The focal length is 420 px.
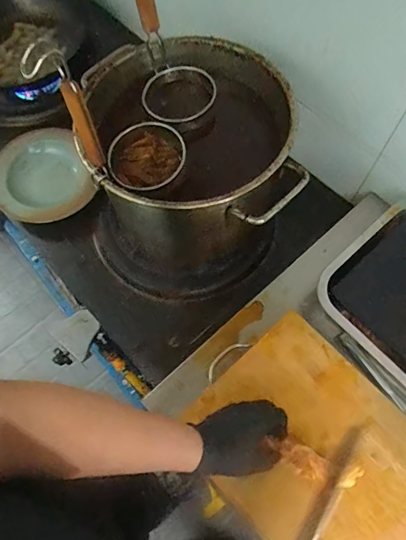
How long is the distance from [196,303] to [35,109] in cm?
60.0

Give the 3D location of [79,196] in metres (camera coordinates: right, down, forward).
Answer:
(-0.238, -0.143, 0.807)

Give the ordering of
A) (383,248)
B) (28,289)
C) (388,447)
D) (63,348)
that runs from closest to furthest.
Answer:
(388,447)
(383,248)
(63,348)
(28,289)

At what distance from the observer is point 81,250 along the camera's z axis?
0.795 metres

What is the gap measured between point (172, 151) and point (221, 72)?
18.1 centimetres

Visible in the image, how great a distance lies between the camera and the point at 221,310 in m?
0.781

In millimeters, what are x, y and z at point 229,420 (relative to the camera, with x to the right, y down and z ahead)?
(34, 193, 531)

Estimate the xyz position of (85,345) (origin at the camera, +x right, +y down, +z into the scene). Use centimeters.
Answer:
(-22.0, 14.1, 78.0)

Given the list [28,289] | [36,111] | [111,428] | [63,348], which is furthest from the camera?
[28,289]

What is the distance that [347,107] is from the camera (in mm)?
1053

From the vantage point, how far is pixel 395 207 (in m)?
0.663

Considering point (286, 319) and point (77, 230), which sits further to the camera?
point (77, 230)

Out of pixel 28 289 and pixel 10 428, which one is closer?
pixel 10 428

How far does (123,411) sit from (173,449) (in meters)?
0.069

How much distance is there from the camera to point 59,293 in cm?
131.1

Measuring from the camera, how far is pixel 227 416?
0.535 m

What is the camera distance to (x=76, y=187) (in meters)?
0.819

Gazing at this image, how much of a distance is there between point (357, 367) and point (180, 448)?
315 mm

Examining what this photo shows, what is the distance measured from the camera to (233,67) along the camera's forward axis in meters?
0.690

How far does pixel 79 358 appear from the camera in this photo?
2.551 ft

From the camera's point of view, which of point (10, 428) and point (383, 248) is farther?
point (383, 248)

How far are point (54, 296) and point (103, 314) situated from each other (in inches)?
23.05

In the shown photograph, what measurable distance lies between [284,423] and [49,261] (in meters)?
1.003
